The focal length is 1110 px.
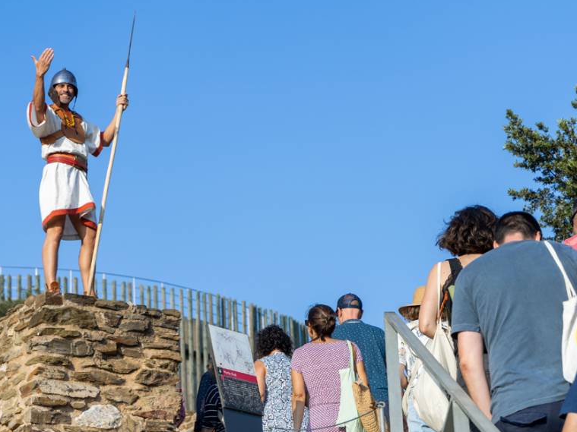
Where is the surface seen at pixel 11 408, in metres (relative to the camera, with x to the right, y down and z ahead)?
(-2.14, 1.49, 8.62)

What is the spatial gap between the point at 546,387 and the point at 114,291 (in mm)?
15188

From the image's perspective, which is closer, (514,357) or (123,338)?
(514,357)

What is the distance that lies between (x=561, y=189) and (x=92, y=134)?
8.39 meters

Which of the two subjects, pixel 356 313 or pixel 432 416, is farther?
pixel 356 313

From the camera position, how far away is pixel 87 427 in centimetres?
854

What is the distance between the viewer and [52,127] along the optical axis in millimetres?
9168

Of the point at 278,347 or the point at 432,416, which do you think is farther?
the point at 278,347

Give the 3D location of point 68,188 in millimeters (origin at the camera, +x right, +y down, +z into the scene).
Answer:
(-1807, -225, 9168)

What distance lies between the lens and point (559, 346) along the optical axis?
394 cm

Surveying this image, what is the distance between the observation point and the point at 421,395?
4.77m

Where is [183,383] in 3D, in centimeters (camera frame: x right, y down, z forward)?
(-159, 255, 1688)

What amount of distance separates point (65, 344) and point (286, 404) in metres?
1.99

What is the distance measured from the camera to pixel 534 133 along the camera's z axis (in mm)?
16078

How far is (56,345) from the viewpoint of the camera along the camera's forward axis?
28.5ft

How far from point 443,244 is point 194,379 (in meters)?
12.8

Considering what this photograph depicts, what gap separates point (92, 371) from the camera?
8767 mm

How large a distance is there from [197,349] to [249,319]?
8.23ft

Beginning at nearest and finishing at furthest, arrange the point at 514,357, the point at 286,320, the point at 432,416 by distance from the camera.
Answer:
the point at 514,357 < the point at 432,416 < the point at 286,320

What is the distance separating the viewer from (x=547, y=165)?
16.0m

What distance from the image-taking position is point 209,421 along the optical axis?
332 inches

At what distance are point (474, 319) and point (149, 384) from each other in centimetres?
527

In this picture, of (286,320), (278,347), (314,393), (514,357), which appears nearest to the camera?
(514,357)
